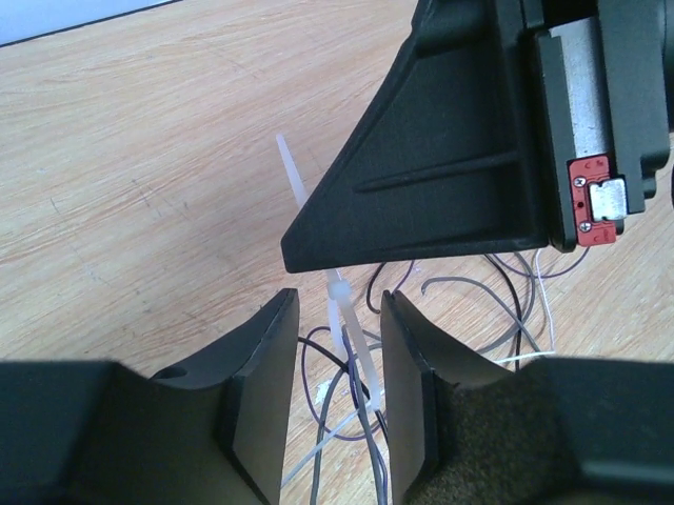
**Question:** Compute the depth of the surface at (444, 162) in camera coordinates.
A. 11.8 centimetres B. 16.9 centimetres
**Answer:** A.

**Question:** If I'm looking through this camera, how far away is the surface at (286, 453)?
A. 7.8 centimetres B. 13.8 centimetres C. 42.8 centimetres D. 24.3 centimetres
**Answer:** D.

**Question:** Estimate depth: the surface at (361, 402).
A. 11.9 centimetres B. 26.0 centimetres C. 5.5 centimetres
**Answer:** B.

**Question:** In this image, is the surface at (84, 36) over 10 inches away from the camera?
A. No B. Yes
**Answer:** B.

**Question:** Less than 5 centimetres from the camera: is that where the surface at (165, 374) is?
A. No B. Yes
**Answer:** A.

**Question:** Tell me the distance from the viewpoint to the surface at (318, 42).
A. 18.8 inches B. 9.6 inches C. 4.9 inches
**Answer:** A.

